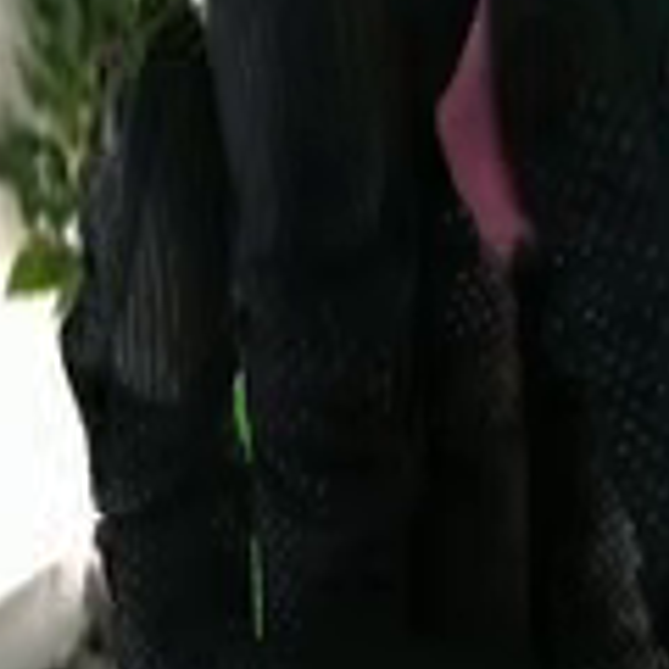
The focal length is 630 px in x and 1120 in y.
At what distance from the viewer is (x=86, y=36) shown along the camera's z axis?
2.64m

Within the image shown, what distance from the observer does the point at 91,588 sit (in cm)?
381.9

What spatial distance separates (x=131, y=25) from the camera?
2.67 meters

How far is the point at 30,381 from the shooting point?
3057mm

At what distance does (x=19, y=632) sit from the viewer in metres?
3.25
